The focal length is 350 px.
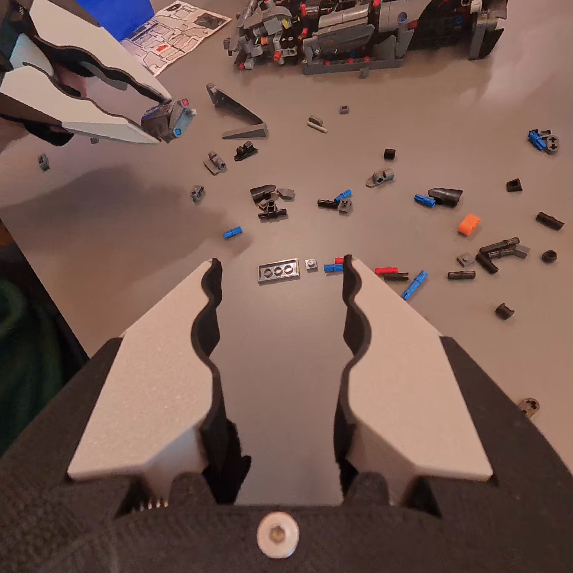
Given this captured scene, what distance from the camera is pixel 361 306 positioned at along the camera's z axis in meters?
0.103

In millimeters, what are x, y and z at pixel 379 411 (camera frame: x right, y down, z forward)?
(19, 26, 72)

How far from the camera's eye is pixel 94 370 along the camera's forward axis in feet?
0.262

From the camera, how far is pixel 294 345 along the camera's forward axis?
0.779ft

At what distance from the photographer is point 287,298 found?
0.840 ft

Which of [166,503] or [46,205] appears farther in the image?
[46,205]

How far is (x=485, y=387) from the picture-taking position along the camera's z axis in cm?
7.8

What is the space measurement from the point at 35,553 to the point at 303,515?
3.9 cm

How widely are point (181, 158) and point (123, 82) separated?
10.2 cm

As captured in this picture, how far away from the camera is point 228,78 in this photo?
0.414 meters

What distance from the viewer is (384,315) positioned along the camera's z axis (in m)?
0.099

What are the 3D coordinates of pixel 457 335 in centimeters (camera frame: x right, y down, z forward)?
(10.6, 3.1, 21.7)

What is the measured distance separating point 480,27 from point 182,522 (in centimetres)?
40.6

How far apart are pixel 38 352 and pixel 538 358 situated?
0.365m

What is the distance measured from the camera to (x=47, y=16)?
0.237 m

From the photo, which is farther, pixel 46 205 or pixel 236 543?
pixel 46 205

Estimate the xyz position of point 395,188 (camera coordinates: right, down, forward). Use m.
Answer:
(0.087, -0.078, 0.282)

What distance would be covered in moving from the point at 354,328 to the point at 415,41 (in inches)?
14.46

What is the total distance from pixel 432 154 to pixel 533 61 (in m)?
0.133

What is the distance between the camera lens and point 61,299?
12.04 inches
